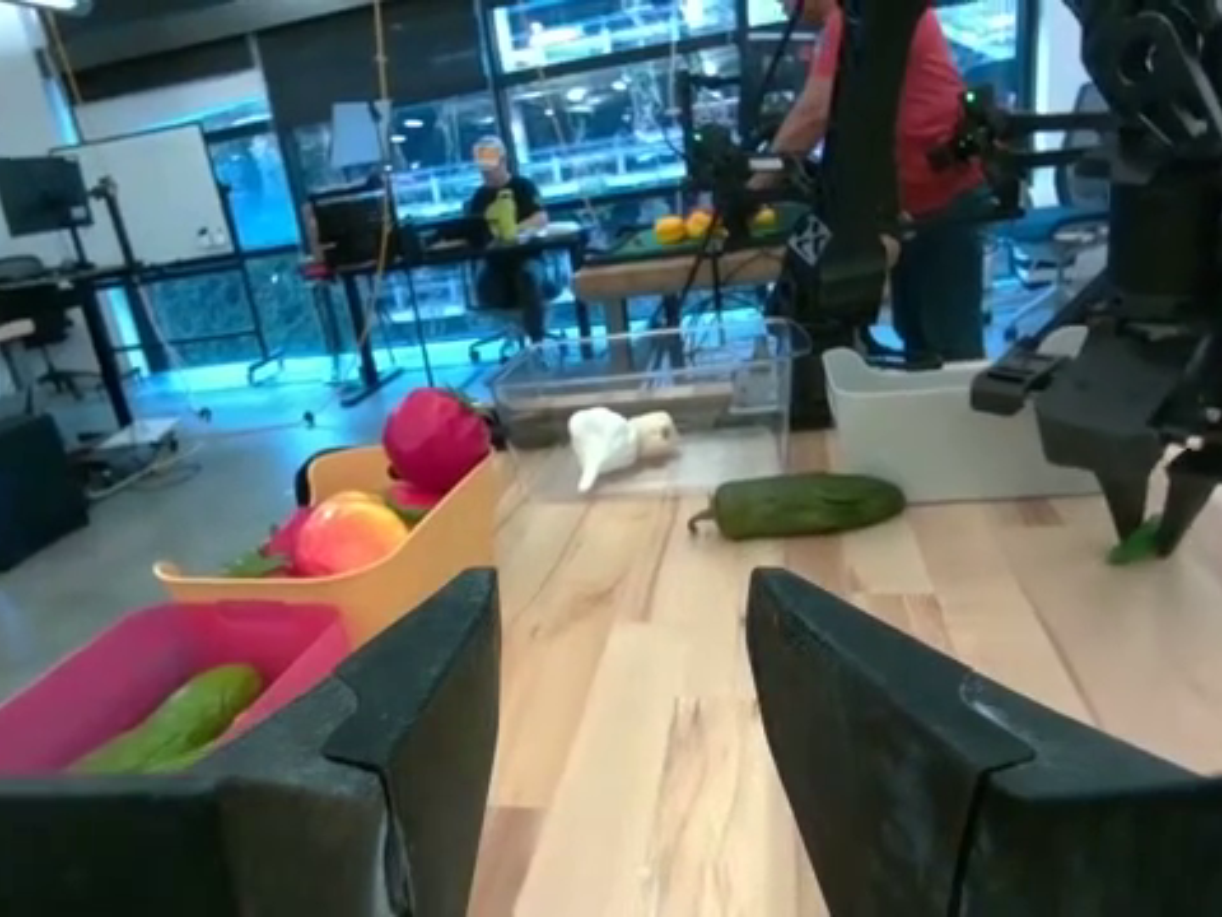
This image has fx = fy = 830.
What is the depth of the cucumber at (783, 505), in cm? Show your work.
Actual size ≈ 12.7 cm
Endpoints: (705, 510), (901, 499)
Size in the image = √((901 - 705)² + (510 - 499)²) = 196 px
Distance = focal length × actual size / size in the image = 830 × 12.7 / 196 = 53.8 cm
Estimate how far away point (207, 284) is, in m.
4.521
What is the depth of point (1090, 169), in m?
0.387
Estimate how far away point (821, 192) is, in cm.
62.9
